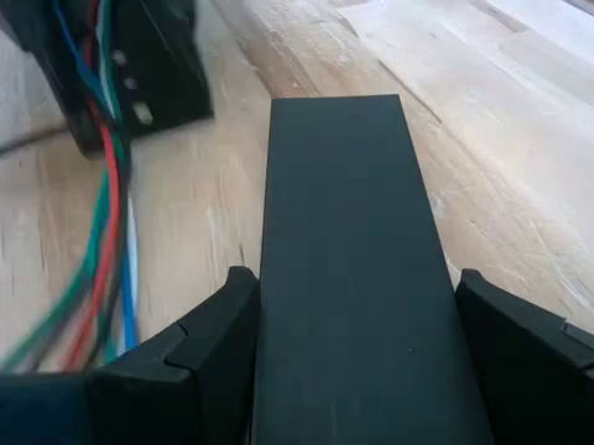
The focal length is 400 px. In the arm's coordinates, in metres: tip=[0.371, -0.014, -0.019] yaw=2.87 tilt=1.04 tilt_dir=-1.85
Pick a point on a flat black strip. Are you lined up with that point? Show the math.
Flat black strip: at (347, 247)
Where the gripper would land if it went straight down: (366, 292)
Gap right in the picture: about -0.005 m
Gap up in the picture: about 0.005 m
Picture right, in the arm's axes = (cos(yaw), sin(yaw)) = (cos(2.87), sin(2.87)) = (-0.963, 0.268)
Picture up, in the arm's axes = (-sin(yaw), cos(yaw)) = (-0.268, -0.963)
Move = gap right * picture right + gap up * picture up = -0.005 * (-0.963, 0.268) + 0.005 * (-0.268, -0.963) = (0.003, -0.006) m
Goal = tip + move = (0.371, -0.014) + (0.003, -0.006) = (0.374, -0.020) m
Length of the move = sqrt(0.003^2 + (-0.006)^2) = 0.007 m
Lined up (within 0.02 m)? 0.007 < 0.02, so yes
